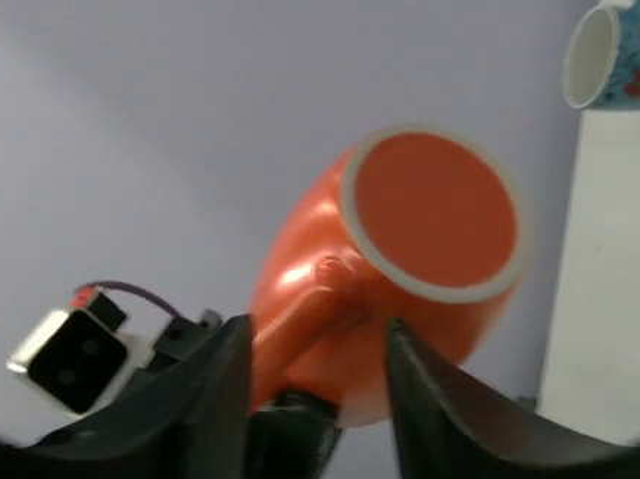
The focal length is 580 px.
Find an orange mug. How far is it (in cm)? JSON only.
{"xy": [409, 231], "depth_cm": 15.2}
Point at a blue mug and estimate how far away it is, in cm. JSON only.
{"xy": [631, 59], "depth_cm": 42.9}
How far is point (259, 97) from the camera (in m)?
0.70
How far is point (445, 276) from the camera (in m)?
0.15
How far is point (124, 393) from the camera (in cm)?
29.3
